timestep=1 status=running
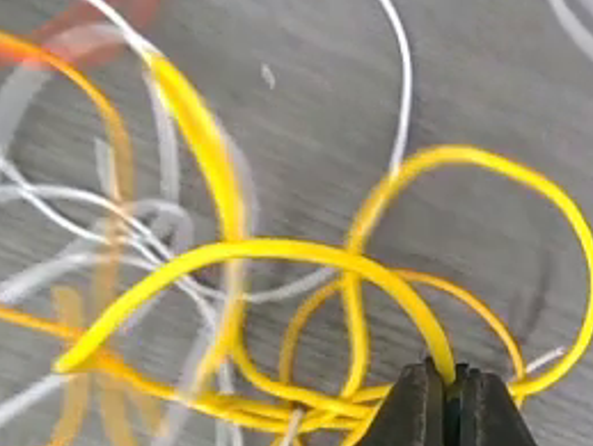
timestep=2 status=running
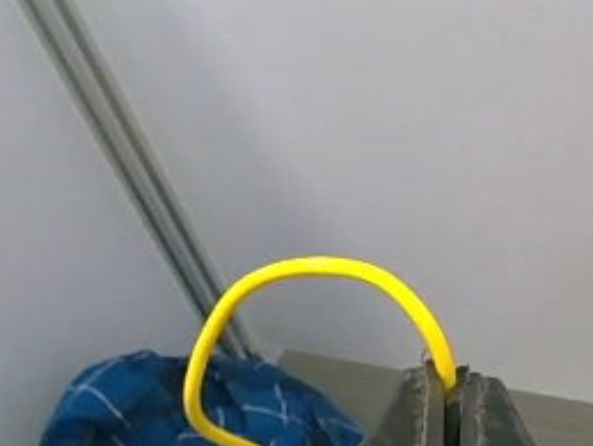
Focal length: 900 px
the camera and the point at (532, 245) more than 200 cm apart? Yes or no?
no
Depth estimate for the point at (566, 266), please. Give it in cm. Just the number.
70.4
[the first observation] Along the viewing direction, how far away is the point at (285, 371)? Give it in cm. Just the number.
22.9
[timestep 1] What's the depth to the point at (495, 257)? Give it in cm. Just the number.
22.1
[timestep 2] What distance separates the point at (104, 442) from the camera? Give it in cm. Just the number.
74.1
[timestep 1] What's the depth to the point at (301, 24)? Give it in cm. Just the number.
22.6
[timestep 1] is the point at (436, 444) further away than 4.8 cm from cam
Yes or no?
yes
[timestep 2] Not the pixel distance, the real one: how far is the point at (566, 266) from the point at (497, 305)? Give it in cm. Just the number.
9.3
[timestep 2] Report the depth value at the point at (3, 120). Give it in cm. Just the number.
78.1
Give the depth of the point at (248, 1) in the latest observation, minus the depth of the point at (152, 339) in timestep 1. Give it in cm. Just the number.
46.4
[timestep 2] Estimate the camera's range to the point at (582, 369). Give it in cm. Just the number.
77.6
